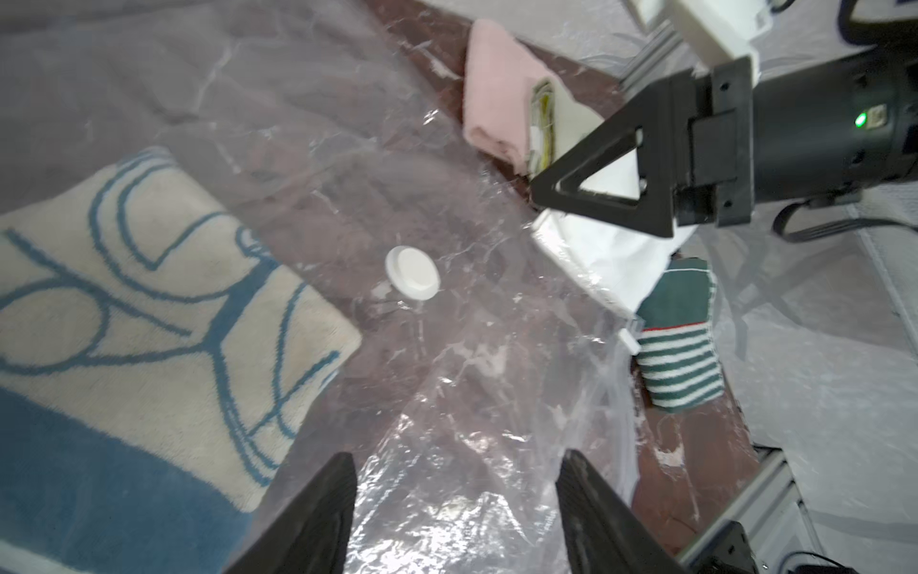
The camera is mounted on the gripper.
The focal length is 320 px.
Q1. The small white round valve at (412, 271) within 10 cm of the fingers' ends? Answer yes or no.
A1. No

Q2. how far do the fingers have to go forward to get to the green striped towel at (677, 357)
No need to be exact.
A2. 0.27 m along the approach axis.

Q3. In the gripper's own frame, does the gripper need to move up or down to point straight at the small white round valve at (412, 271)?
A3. It's down.

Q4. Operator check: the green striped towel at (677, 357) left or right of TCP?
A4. The green striped towel at (677, 357)? right.

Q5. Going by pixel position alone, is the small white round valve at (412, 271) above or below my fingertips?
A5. In the picture, the small white round valve at (412, 271) is above the fingertips.

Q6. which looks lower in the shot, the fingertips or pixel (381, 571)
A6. Pixel (381, 571) is lower in the shot.

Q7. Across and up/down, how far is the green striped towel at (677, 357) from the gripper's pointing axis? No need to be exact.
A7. The gripper should go 0.29 m right and 0.18 m down.

